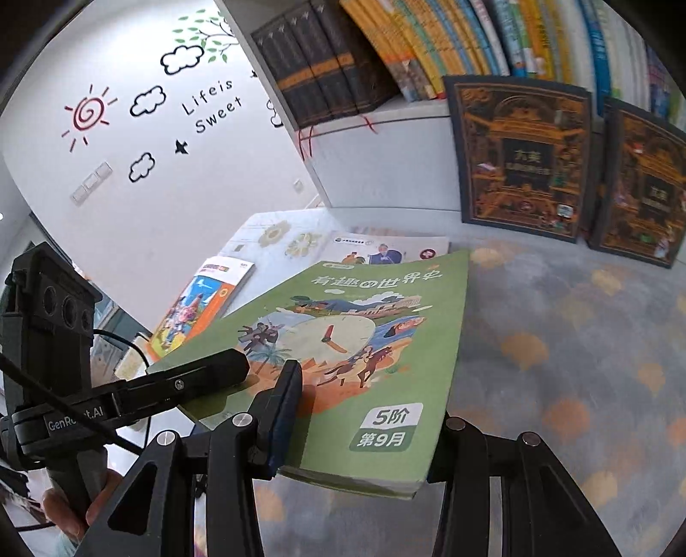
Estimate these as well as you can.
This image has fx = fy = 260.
Comparing the surface at (x=163, y=281) with the surface at (x=470, y=113), the object at greater depth is the surface at (x=163, y=281).
Comparing how far the surface at (x=226, y=407) and the surface at (x=320, y=169) are from the camera, the farther is the surface at (x=320, y=169).
By my estimate, the surface at (x=189, y=426) is 321 mm from the camera.
In this image, the depth of the surface at (x=254, y=105) is roughly 1366 mm.
The camera is separated from the surface at (x=441, y=456) by 64 mm.
Going straight from the surface at (x=470, y=113) to the surface at (x=226, y=407) covers 380 mm.
